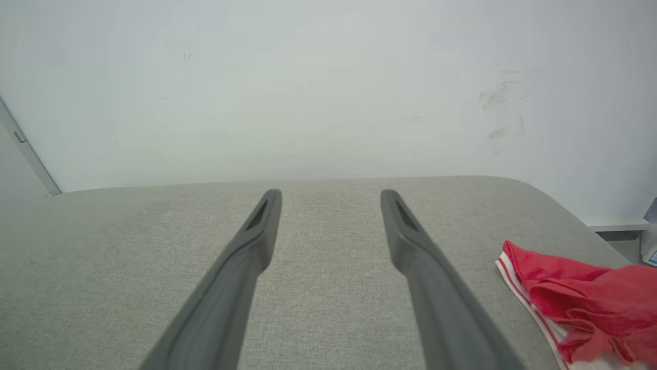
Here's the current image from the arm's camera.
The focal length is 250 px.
Input: How far away does the surface at (272, 87) sit from the point where this was shot? A rough figure will do.
Output: The distance from the camera to the surface at (272, 87) is 24 in.
Input: Quick one: the surface at (350, 347) or the surface at (64, 45), which is farther out from the camera?
Output: Of the surface at (64, 45) and the surface at (350, 347), the one sitting further away is the surface at (64, 45).
Input: Find the distance between the surface at (303, 327) and the camera. A rough figure will do.
Output: The camera sees the surface at (303, 327) at a depth of 9 in.
Input: Find the distance between the surface at (368, 86) and the camera. A rough figure will do.
Output: From the lens, the surface at (368, 86) is about 23 in away.
